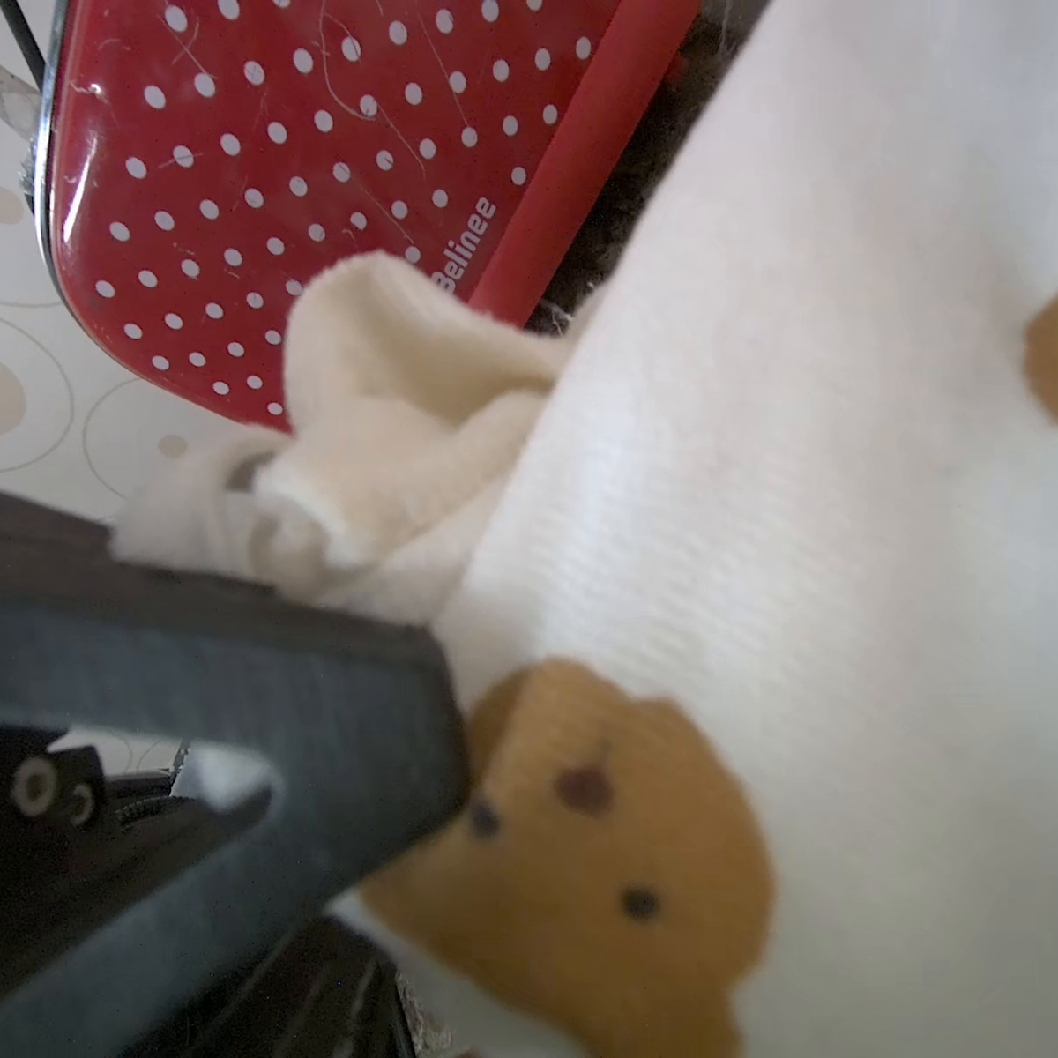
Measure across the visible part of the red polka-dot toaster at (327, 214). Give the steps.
Real size ≈ 20.9 cm
Opposite edges: (36, 214), (584, 214)
Size in the image = 584 − 36 = 548 px
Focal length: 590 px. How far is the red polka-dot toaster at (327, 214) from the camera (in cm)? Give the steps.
Distance = focal length × real size ÷ size in the image = 590 × 20.9 ÷ 548 = 22.5 cm
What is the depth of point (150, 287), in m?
0.234
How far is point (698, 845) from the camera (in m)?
0.049
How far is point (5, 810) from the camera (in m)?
0.070
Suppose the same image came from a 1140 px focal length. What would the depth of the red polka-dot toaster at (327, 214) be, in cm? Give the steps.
Distance = focal length × real size ÷ size in the image = 1140 × 20.9 ÷ 548 = 43.5 cm
